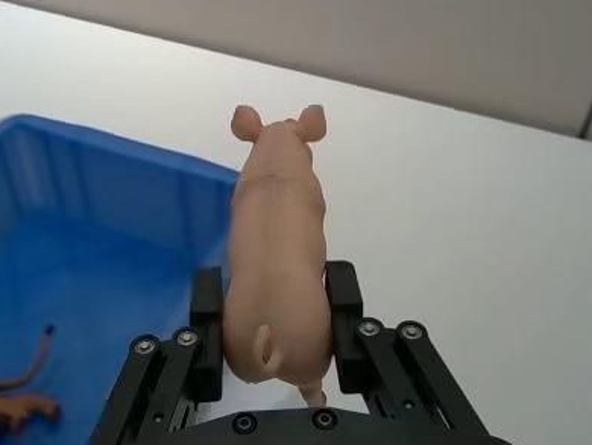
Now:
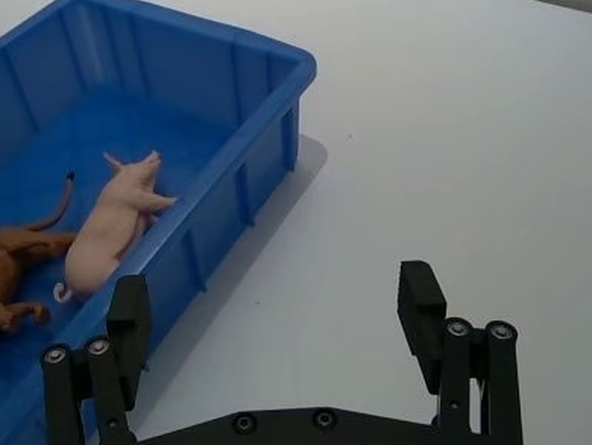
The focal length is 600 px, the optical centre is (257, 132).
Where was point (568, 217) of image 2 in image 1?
[509, 327]
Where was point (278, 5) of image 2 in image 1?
[213, 117]
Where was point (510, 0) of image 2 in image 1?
[429, 109]
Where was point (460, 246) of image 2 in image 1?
hidden
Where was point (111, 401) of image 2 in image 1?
on the gripper
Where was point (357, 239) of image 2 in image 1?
hidden
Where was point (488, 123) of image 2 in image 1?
[424, 234]
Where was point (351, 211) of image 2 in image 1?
hidden
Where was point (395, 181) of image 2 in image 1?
hidden
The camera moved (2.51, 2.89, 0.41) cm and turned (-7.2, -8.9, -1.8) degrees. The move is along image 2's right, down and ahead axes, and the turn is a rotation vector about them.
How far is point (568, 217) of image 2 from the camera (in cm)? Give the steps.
Same point in image 1: (509, 327)
Lens distortion: small
Corrected for the turn = (509, 327) rotated by (7.2, 8.9, 1.8) degrees = (610, 268)
Shift in y = 268 - 217 = 51 px
Pixels from centre = 268 - 132 = 136 px
Depth = (focal length × move down - pixels from centre × move ahead) / shift = (600 × 2.89 - 136 × 0.41) / 51 = (1734 - 55.76) / 51 = 1678.24 / 51 = 32.9 cm
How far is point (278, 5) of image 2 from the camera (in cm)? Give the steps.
Same point in image 1: (213, 117)
Lens distortion: small
Corrected for the turn = (213, 117) rotated by (7.2, 8.9, 1.8) degrees = (308, 41)
Shift in y = 41 - 5 = 36 px
Pixels from centre = 41 - 132 = -91 px
Depth = (focal length × move down - pixels from centre × move ahead) / shift = (600 × 2.89 - (-91) × 0.41) / 36 = (1734 - (-37.31)) / 36 = 1771.31 / 36 = 49.2 cm
